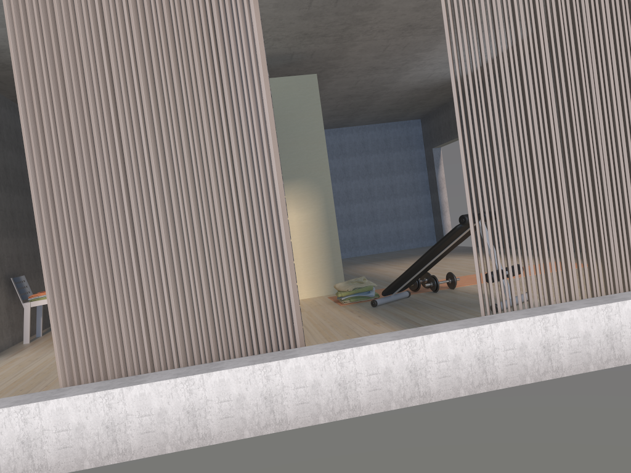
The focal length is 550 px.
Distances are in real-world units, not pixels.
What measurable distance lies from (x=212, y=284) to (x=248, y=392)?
527 millimetres

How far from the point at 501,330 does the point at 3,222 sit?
5.32 metres

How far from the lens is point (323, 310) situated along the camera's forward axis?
17.0 ft

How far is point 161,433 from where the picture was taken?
2.32 metres

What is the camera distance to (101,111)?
2.49m

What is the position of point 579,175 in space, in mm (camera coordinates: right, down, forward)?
(1376, -319, 2847)

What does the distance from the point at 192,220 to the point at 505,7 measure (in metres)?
1.90

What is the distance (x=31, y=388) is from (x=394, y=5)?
4.40 m

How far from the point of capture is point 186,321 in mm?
2552

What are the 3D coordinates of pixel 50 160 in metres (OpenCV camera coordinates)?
(-1.18, -0.34, 2.44)

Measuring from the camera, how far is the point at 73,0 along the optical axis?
247cm

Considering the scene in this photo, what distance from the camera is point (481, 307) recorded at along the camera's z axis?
2.77 metres

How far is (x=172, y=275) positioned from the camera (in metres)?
2.54

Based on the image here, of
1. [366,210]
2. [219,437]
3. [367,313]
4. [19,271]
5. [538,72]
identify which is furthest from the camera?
[366,210]

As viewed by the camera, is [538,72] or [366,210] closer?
[538,72]

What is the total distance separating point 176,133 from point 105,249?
621 mm

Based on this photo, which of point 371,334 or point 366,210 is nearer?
point 371,334

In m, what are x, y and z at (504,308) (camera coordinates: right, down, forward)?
(0.97, 0.37, 2.79)

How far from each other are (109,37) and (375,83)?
6068 mm

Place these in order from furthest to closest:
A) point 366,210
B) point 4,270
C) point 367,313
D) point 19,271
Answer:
1. point 366,210
2. point 19,271
3. point 4,270
4. point 367,313

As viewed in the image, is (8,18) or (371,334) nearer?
(8,18)

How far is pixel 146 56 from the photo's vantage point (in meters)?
2.50

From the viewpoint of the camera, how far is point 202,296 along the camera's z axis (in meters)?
2.57
